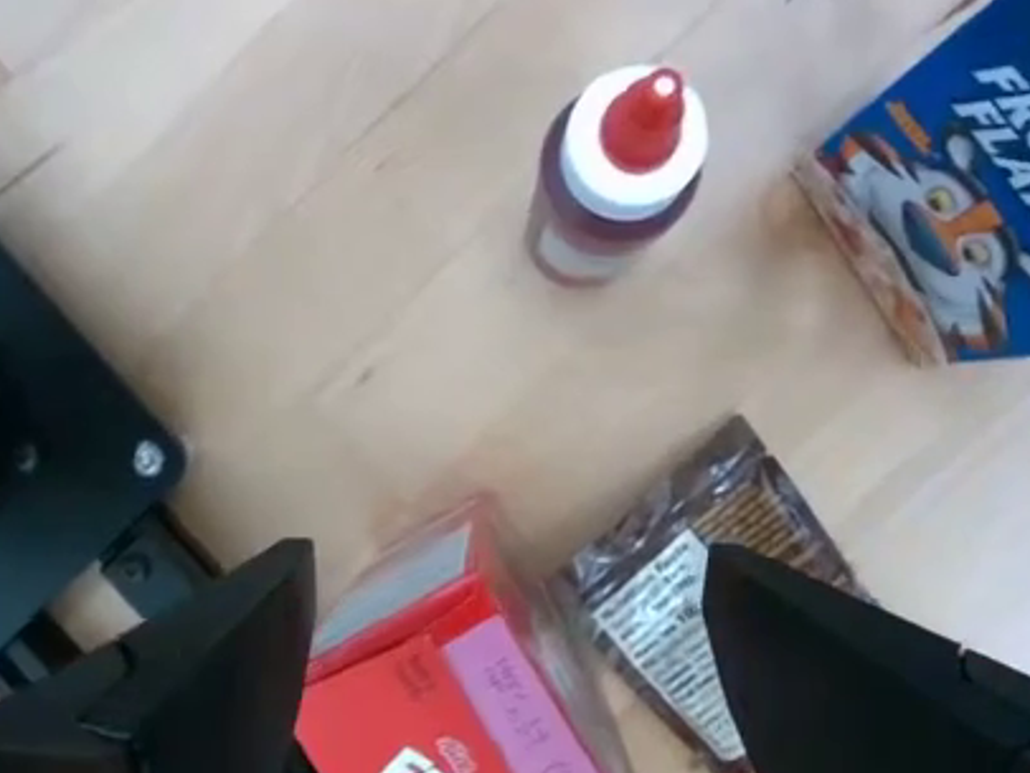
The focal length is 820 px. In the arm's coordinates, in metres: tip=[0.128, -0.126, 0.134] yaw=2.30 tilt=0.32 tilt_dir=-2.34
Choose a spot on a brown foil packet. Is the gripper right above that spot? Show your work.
Brown foil packet: pixel (724, 500)
Going straight down, the gripper lands at: (477, 479)
Offset right in the picture ≈ 0.075 m
Offset up in the picture ≈ -0.006 m
Picture right, in the arm's axes = (cos(yaw), sin(yaw)) = (cos(2.30), sin(2.30)) = (-0.666, 0.746)
Picture up, in the arm's axes = (-sin(yaw), cos(yaw)) = (-0.746, -0.666)
Move = offset right × picture right + offset up × picture up = 0.075 × (-0.666, 0.746) + (-0.006) × (-0.746, -0.666) = (-0.045, 0.060) m
Goal = tip + move = (0.128, -0.126) + (-0.045, 0.060) = (0.083, -0.066) m
Length of the move = √((-0.045)² + 0.060²) = 0.075 m
Lined up (within 0.02 m)? 0.075 ≥ 0.02, so no
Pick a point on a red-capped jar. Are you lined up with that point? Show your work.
Red-capped jar: pixel (622, 145)
Going straight down, the gripper lands at: (477, 479)
Offset right in the picture ≈ 0.024 m
Offset up in the picture ≈ 0.072 m
Picture right, in the arm's axes = (cos(yaw), sin(yaw)) = (cos(2.30), sin(2.30)) = (-0.666, 0.746)
Picture up, in the arm's axes = (-sin(yaw), cos(yaw)) = (-0.746, -0.666)
Move = offset right × picture right + offset up × picture up = 0.024 × (-0.666, 0.746) + 0.072 × (-0.746, -0.666) = (-0.070, -0.030) m
Goal = tip + move = (0.128, -0.126) + (-0.070, -0.030) = (0.058, -0.156) m
Length of the move = √((-0.070)² + (-0.030)²) = 0.076 m
Lined up (within 0.02 m)? 0.076 ≥ 0.02, so no
